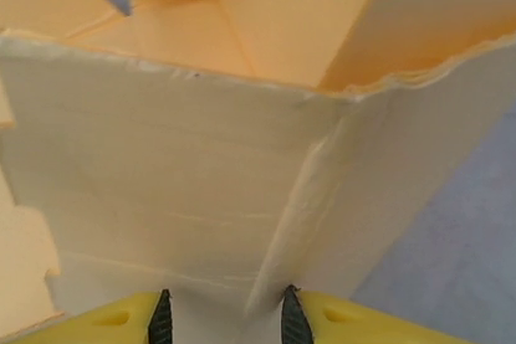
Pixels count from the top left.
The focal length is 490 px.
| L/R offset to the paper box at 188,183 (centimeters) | left 0.6 |
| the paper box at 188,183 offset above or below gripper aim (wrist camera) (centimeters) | up 3.1 |
